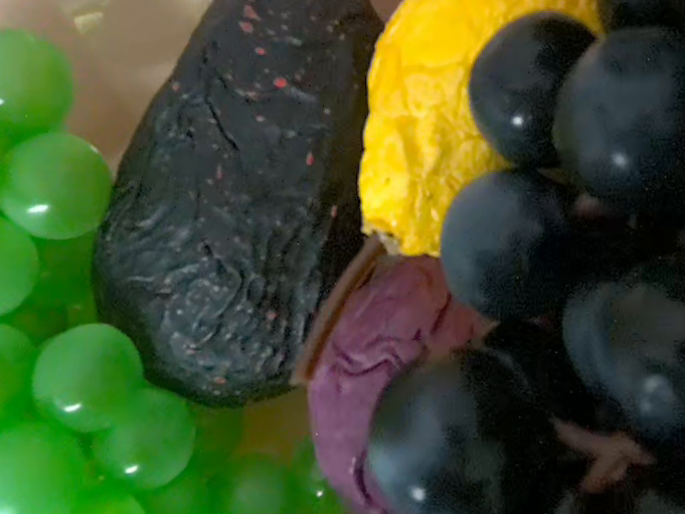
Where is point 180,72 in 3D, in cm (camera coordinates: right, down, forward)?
(-2.9, -3.3, 13.2)

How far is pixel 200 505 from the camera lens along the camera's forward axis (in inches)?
5.77

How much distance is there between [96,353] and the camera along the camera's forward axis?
0.428 ft

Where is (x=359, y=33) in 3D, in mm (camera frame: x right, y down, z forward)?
(4, -40, 127)

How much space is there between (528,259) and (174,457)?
0.09m

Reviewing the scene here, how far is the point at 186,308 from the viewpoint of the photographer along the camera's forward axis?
5.21 inches

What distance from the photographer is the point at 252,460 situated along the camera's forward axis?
152 mm

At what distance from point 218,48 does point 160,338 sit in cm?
5.2

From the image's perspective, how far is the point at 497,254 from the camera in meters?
0.08

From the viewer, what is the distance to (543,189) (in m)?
0.08

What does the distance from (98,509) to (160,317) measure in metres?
0.03

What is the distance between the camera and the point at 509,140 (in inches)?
3.11

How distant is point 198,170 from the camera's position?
5.07 inches

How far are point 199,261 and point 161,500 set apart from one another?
4.7cm

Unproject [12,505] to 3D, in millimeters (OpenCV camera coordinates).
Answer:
(-53, 38, 123)

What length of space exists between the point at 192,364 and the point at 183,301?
13 millimetres

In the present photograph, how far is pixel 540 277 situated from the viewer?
2.93 inches

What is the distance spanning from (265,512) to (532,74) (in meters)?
0.10
